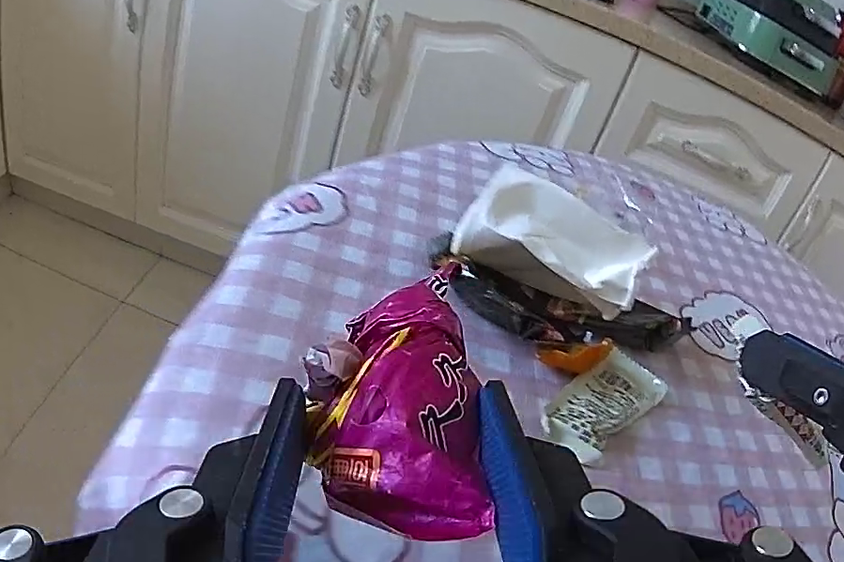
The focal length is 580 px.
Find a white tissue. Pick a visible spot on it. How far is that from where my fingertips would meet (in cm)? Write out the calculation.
Where the fingertips would meet: at (387, 403), depth ~ 13.1 cm
White tissue: at (527, 227), depth ~ 26.1 cm
Ahead = object depth - fingertip depth = 26.1 - 13.1 = 13.0 cm
Right of the fingertips ~ 6.4 cm
Down from the fingertips ~ -4.6 cm
Total distance = sqrt(ahead**2 + right**2 + down**2) = sqrt(13.0**2 + 6.4**2 + (-4.6)**2) = 15.2 cm
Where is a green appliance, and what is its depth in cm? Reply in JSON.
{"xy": [761, 7], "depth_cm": 81.9}
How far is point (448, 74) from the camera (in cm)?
87.2
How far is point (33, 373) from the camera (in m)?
0.913
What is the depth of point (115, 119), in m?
1.057
